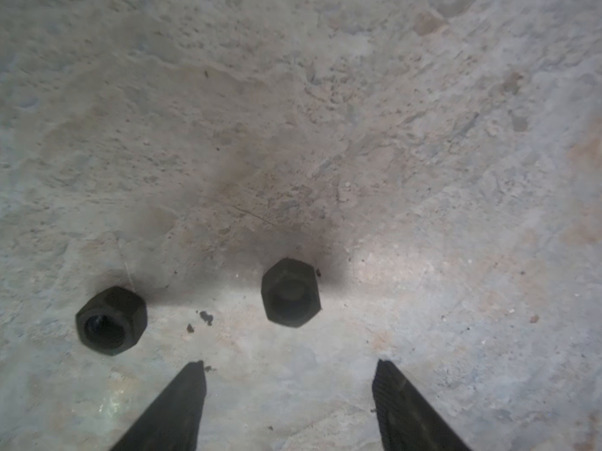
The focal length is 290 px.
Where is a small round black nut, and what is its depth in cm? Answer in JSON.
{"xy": [112, 320], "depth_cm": 10.7}
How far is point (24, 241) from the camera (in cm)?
10.5
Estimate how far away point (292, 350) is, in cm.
12.5
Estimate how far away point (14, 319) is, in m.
0.116
